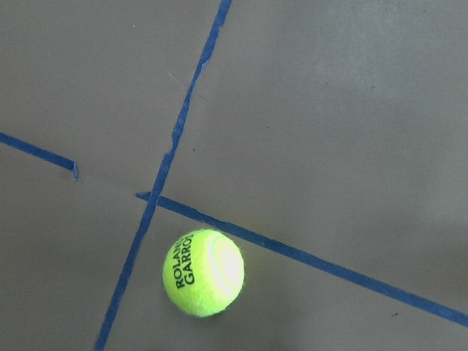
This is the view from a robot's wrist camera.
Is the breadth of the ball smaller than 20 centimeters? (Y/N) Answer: Y.
